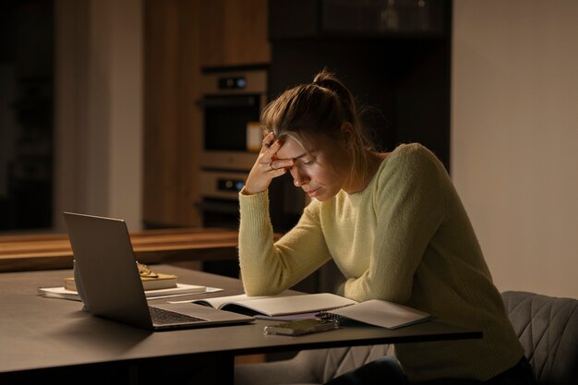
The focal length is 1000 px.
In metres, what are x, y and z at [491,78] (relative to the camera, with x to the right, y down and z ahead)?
(0.87, -0.49, 4.25)

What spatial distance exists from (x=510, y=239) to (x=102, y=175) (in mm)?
2855

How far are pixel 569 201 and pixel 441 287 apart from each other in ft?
6.09

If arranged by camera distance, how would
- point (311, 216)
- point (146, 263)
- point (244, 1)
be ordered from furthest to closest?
point (244, 1)
point (146, 263)
point (311, 216)

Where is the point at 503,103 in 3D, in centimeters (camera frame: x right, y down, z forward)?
(90, -37, 420)

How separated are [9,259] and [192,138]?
270 cm

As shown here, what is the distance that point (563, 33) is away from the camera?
388 cm

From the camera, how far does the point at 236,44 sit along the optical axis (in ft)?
16.7

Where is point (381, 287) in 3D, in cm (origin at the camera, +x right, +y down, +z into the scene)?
(20, 20, 212)

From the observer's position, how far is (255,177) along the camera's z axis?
242 centimetres

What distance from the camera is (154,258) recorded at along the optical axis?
3.13 meters

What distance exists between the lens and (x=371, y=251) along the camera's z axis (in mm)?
2283

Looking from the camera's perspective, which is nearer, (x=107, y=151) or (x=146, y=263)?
(x=146, y=263)

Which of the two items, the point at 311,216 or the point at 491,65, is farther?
the point at 491,65

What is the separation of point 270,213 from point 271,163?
2.53 metres

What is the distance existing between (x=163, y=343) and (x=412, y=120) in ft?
10.7

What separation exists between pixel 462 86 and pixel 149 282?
7.83 ft

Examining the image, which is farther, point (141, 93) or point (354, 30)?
point (141, 93)

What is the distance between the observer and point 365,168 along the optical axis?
2330mm

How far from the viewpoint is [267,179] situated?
2.40m

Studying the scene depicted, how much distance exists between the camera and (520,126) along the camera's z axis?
411 cm

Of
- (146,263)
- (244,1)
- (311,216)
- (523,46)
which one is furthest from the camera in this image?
(244,1)

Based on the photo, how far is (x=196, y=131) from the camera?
5.47 m
